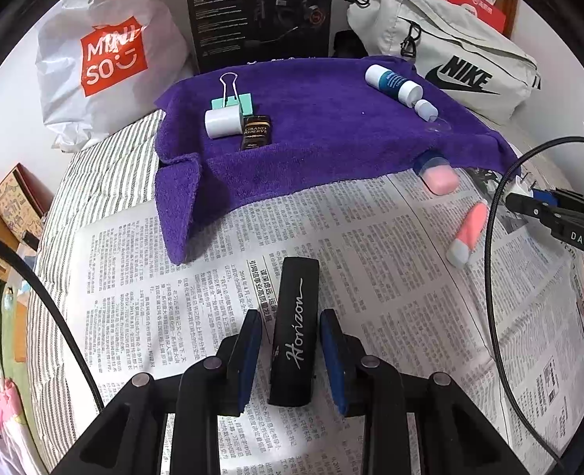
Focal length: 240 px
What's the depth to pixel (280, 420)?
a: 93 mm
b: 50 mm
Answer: a
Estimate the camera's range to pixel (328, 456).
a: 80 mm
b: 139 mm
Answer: a
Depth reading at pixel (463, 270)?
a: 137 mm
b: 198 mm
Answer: a
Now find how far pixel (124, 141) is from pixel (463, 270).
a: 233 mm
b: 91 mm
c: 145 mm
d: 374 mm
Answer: d
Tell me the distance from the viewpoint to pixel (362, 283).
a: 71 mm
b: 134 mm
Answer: b
